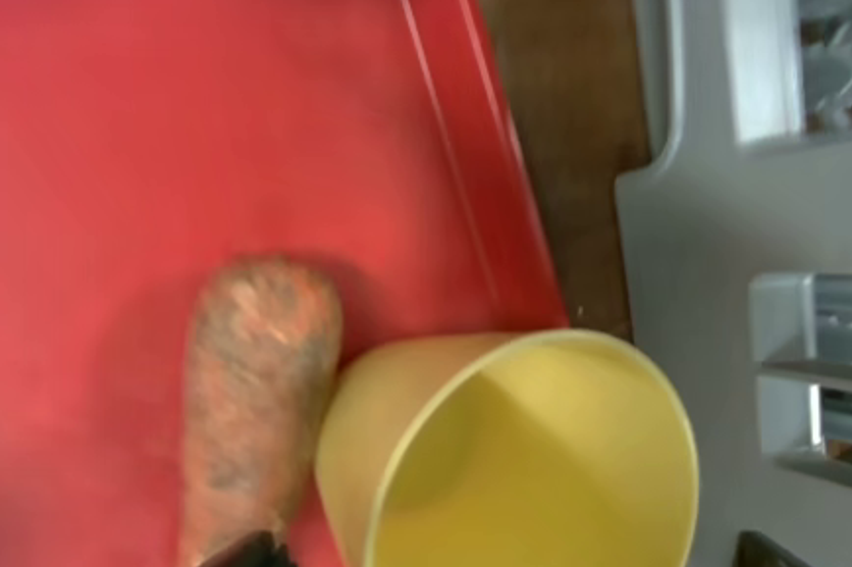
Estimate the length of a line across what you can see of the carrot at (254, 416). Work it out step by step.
Real span ≈ 3.1 cm
Edges: (185, 414), (320, 419)
Apparent span = √((320 − 185)² + (419 − 414)²) = 135 px
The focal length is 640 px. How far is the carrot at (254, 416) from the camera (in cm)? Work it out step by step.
Distance = focal length × real span / apparent span = 640 × 3.1 / 135 = 14.7 cm
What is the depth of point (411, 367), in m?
0.132
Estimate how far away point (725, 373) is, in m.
0.210
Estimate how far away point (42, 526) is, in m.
0.152
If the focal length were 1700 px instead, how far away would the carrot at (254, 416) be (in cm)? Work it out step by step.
Distance = focal length × real span / apparent span = 1700 × 3.1 / 135 = 39.0 cm
